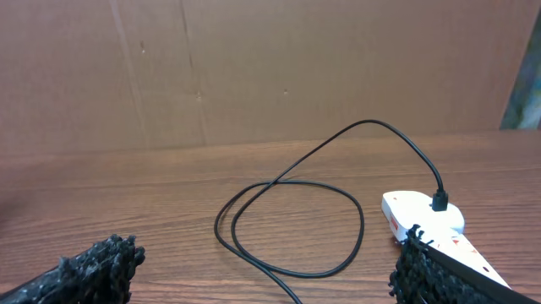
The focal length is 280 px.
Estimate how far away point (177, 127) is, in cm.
64.0
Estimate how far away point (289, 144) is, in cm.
62.3
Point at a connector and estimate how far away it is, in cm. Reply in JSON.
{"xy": [440, 198], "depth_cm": 29.0}
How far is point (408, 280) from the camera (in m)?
0.089
